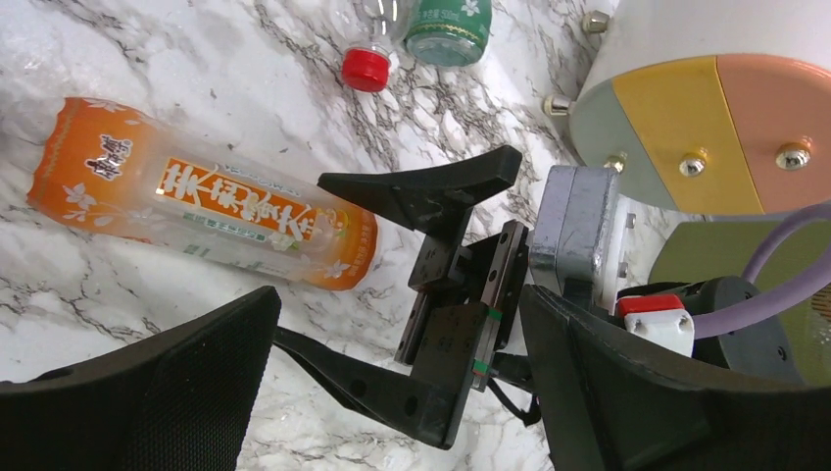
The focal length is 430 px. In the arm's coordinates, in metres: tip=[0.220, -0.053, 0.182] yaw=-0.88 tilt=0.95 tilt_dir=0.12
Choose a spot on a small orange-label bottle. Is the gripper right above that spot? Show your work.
Small orange-label bottle: pixel (133, 182)
Where the gripper would land: (279, 254)
Gap right in the picture: about -0.068 m
Gap up in the picture: about 0.040 m
Picture right, in the arm's axes = (cos(yaw), sin(yaw)) = (cos(-0.88), sin(-0.88)) = (0.637, -0.771)
Picture up, in the arm's axes = (-sin(yaw), cos(yaw)) = (0.771, 0.637)
Move = gap right * picture right + gap up * picture up = -0.068 * (0.637, -0.771) + 0.040 * (0.771, 0.637) = (-0.012, 0.078) m
Goal = tip + move = (0.220, -0.053) + (-0.012, 0.078) = (0.208, 0.025) m
Distance to move = sqrt((-0.012)^2 + 0.078^2) = 0.079 m
Lined up (within 0.02 m)? 0.079 >= 0.02, so no
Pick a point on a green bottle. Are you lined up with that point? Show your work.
Green bottle: pixel (445, 39)
Where the gripper would land: (279, 254)
Gap right in the picture: about 0.134 m
Gap up in the picture: about 0.148 m
Picture right, in the arm's axes = (cos(yaw), sin(yaw)) = (cos(-0.88), sin(-0.88)) = (0.637, -0.771)
Picture up, in the arm's axes = (-sin(yaw), cos(yaw)) = (0.771, 0.637)
Move = gap right * picture right + gap up * picture up = 0.134 * (0.637, -0.771) + 0.148 * (0.771, 0.637) = (0.199, -0.009) m
Goal = tip + move = (0.220, -0.053) + (0.199, -0.009) = (0.419, -0.062) m
Distance to move = sqrt(0.199^2 + (-0.009)^2) = 0.199 m
Lined up (within 0.02 m)? 0.199 >= 0.02, so no
